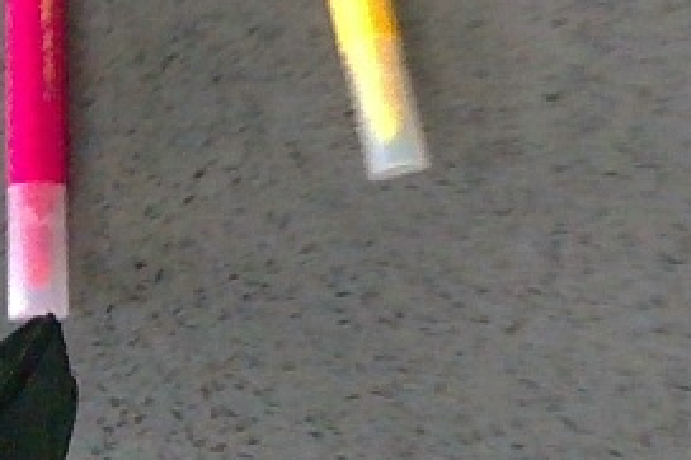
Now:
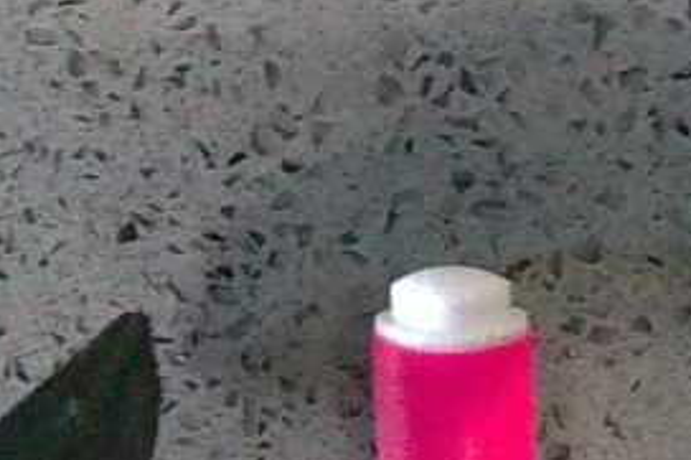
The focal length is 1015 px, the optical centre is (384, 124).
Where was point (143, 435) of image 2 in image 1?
on the gripper
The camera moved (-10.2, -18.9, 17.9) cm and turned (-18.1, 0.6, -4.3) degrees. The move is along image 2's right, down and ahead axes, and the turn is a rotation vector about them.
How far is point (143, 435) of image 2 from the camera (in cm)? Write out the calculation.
Match in image 1: it moves with the camera, so can't triangulate
Depth by eye ≈ 9.9 cm
